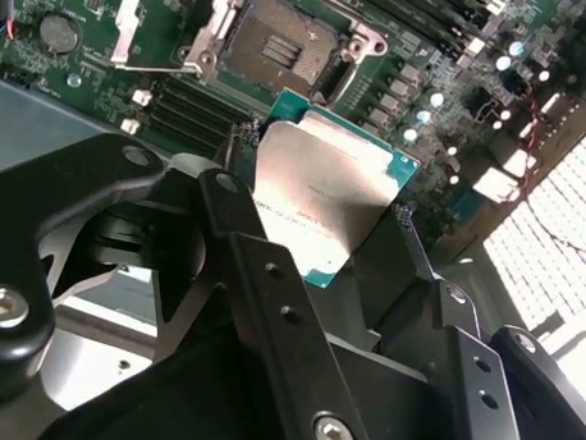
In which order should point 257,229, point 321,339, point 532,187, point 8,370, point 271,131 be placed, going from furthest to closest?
point 532,187 > point 271,131 > point 257,229 > point 321,339 > point 8,370

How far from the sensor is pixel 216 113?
0.305 m

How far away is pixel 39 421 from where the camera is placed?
0.197 ft

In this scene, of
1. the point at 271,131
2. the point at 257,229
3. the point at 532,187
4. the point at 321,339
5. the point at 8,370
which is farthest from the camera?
the point at 532,187

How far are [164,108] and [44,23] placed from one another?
3.06 inches

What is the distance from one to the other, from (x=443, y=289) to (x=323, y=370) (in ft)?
0.193

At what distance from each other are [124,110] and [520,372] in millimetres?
269

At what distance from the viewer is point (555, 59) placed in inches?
11.47

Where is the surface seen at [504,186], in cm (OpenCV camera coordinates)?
(12.8, -2.0, 30.8)

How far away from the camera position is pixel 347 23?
0.279m

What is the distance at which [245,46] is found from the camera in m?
0.282

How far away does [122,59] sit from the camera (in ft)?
0.775

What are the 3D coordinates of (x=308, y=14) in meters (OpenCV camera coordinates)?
(0.009, -0.112, 0.274)

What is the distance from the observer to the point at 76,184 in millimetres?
87

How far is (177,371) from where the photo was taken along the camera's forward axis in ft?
0.226

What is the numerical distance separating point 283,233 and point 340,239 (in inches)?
0.71

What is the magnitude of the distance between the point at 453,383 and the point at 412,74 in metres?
0.234

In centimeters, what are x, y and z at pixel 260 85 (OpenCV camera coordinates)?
(-1.9, -7.9, 29.5)

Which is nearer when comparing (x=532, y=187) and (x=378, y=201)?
(x=378, y=201)

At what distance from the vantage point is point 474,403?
84 mm

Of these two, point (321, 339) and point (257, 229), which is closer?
point (321, 339)

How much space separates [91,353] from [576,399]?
36.8 cm

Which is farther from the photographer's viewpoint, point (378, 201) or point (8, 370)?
point (378, 201)
